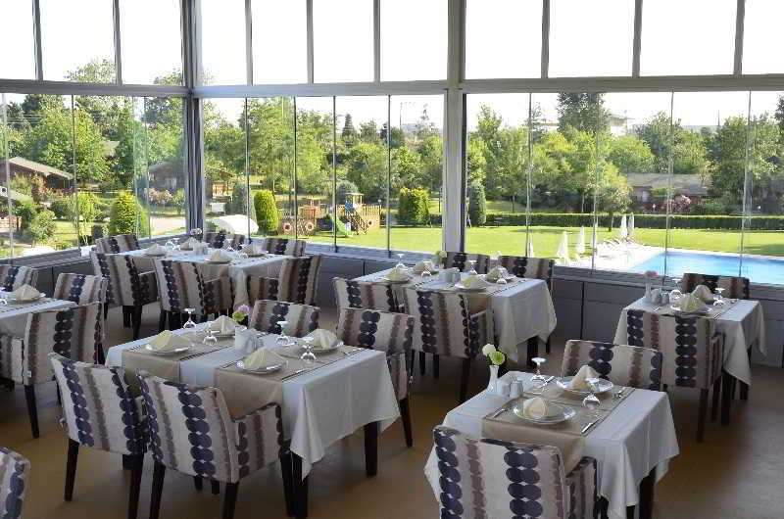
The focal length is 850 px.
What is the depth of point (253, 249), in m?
8.49
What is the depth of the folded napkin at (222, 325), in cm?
537.9
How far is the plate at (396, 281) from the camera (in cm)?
721.5
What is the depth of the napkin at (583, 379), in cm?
426.0
